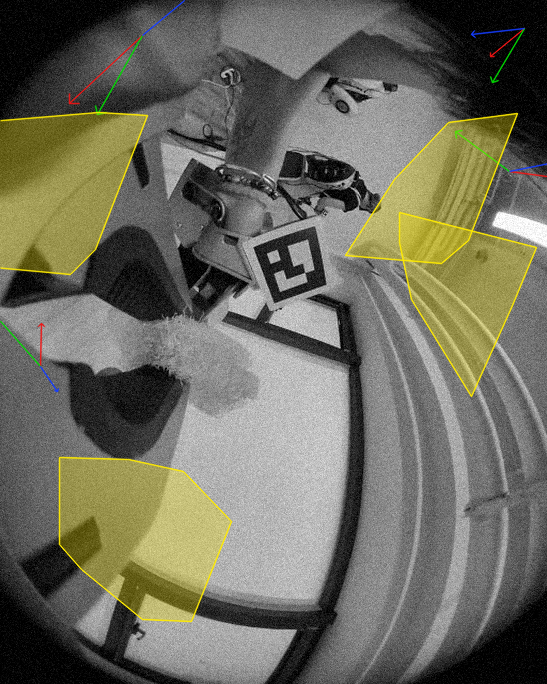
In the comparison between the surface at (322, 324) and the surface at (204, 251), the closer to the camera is the surface at (204, 251).
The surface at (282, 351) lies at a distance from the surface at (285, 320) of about 13.7 in.
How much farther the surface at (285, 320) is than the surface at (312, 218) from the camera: 53.4 in.
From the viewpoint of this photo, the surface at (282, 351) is 48.9 in away.
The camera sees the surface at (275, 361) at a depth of 45.4 in.
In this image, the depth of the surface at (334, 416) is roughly 37.5 in.
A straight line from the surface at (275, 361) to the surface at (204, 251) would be 42.1 in long.
